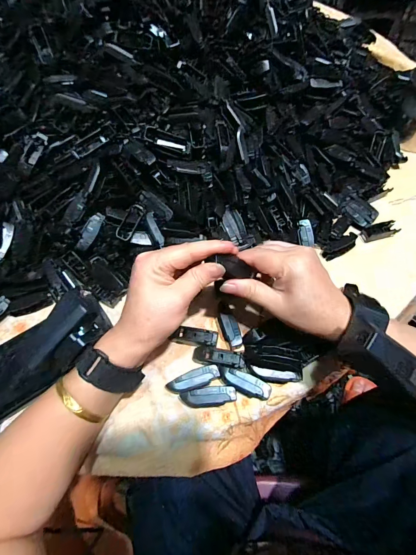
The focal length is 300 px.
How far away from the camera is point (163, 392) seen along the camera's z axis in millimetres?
312

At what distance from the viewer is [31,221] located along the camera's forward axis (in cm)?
36.3

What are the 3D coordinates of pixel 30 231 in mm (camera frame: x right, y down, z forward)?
(-213, -55, 365)

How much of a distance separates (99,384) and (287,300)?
17.3 cm

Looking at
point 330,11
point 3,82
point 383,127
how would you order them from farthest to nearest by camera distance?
point 330,11, point 383,127, point 3,82

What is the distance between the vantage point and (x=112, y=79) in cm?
38.8

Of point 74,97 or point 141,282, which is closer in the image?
point 141,282

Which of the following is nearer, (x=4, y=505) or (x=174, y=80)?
(x=4, y=505)

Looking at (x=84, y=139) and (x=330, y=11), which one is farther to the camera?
(x=330, y=11)

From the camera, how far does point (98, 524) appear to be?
0.387 m

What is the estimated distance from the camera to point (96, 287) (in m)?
0.371

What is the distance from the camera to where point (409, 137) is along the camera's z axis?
0.480 metres

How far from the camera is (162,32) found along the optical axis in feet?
1.332

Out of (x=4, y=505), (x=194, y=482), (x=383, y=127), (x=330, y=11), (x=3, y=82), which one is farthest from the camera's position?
(x=330, y=11)

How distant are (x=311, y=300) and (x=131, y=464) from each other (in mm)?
239

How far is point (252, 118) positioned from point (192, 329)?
29.7cm

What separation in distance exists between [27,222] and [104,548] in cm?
46.1

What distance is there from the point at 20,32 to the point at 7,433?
1.538 ft

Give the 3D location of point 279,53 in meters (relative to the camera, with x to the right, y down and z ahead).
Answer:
(0.101, -0.315, 0.429)

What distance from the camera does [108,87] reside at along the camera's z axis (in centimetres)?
38.7

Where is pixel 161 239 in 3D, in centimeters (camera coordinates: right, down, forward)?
(-5.4, -4.4, 35.0)

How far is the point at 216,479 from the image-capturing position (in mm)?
350

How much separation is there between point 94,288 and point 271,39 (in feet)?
1.388
